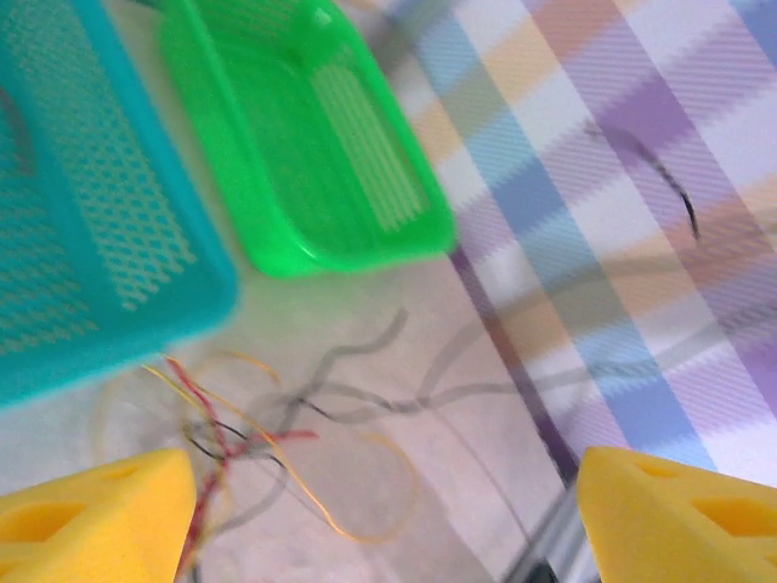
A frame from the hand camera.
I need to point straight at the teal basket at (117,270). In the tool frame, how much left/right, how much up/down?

Left: 18.4 cm, down: 5.8 cm

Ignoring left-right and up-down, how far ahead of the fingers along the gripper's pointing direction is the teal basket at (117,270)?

23.5 cm

